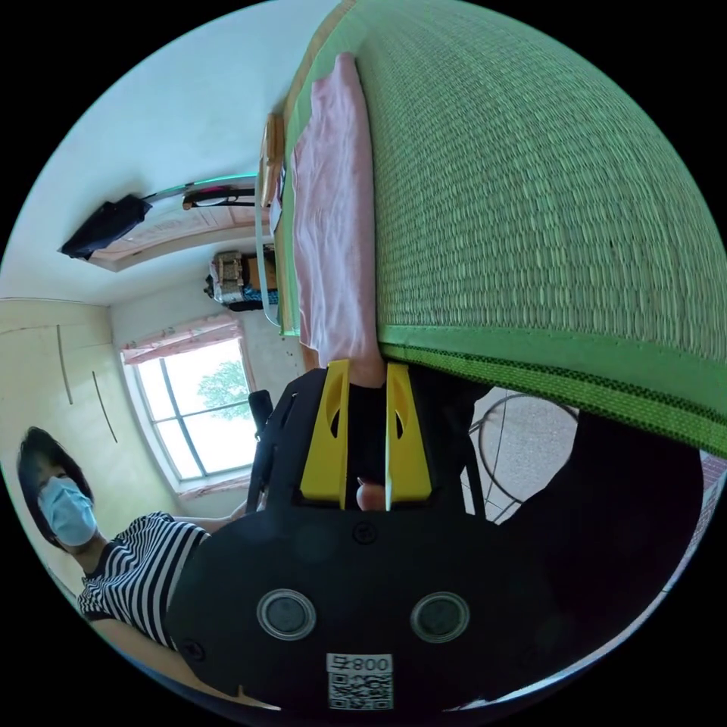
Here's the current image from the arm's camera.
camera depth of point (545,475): 2 feet
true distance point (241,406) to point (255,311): 7 feet
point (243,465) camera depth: 14 feet
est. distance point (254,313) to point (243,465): 12 feet
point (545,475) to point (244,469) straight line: 18 feet
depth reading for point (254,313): 12 feet
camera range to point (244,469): 14 feet
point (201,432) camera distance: 13 feet
